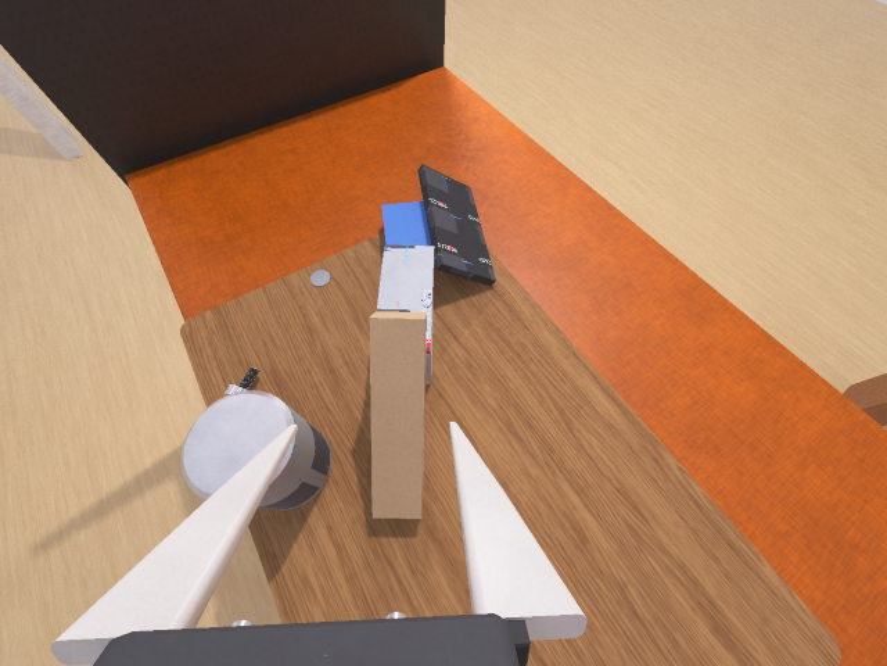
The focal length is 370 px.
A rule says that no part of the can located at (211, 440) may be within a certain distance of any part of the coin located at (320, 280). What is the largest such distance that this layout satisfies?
16.5 centimeters
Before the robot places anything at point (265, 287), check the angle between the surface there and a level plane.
2°
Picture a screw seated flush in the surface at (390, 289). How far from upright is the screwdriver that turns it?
0°
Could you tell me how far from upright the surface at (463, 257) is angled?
57°
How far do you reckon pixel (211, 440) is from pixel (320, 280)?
23.5 centimeters
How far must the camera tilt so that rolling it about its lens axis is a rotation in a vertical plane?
62°
